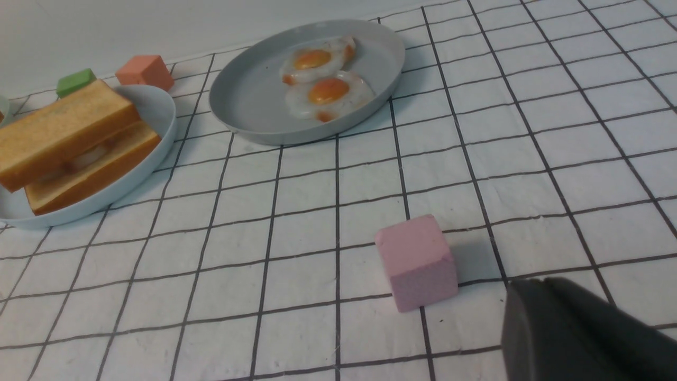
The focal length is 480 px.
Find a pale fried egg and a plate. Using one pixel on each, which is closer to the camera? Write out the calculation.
Pale fried egg: at (323, 99), depth ≈ 42.6 cm
Plate: at (247, 91), depth ≈ 47.4 cm
Depths: 42.6 < 47.4
Answer: pale fried egg
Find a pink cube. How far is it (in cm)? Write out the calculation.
Location: (419, 265)
Edges: (404, 222), (432, 303)
Span in the image = √((432 − 404)² + (303 − 222)²) = 86 px
Real span ≈ 4.8 cm
Depth = focal length × real span ÷ span in the image = 480 × 4.8 ÷ 86 = 26.8 cm
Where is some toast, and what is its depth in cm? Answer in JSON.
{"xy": [92, 171], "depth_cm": 40.2}
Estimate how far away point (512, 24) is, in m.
0.458
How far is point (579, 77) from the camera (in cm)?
38.1
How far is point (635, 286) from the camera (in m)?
0.253
